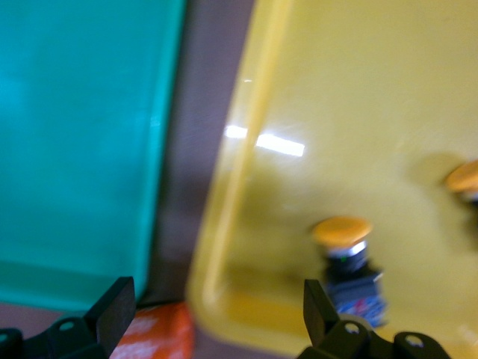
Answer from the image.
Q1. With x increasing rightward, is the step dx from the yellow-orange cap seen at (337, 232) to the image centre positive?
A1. no

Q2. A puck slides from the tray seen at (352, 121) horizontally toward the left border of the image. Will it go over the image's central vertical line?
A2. yes

